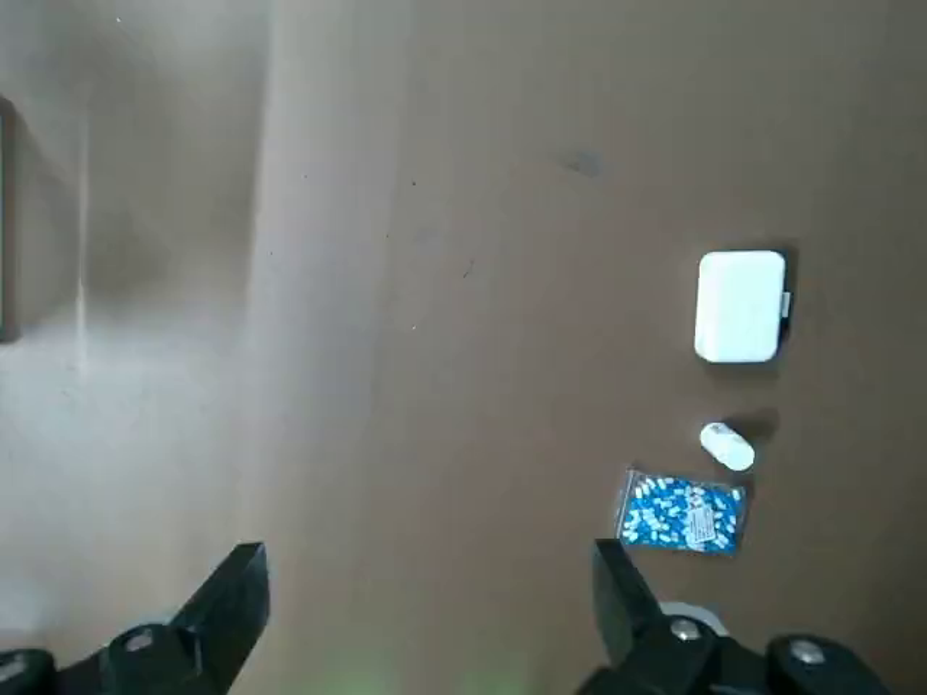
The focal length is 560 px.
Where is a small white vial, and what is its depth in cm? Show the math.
Pixel: (722, 442)
Endpoints: (703, 428), (750, 464)
Size in the image = sqrt((750 - 703)^2 + (464 - 428)^2) = 59 px
True size ≈ 6.0 cm
Distance from the camera = focal length * true size / size in the image = 560 * 6.0 / 59 = 56.9 cm
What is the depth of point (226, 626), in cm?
11.6
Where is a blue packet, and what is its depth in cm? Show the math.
Pixel: (671, 513)
Endpoints: (622, 506), (741, 524)
Size in the image = sqrt((741 - 622)^2 + (524 - 506)^2) = 120 px
True size ≈ 13.5 cm
Distance from the camera = focal length * true size / size in the image = 560 * 13.5 / 120 = 63.0 cm
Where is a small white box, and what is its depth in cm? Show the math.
Pixel: (742, 304)
Endpoints: (741, 251), (741, 362)
Size in the image = 362 - 251 = 111 px
True size ≈ 10.8 cm
Distance from the camera = focal length * true size / size in the image = 560 * 10.8 / 111 = 54.5 cm
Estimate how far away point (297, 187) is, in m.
0.54
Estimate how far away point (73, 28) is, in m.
0.50
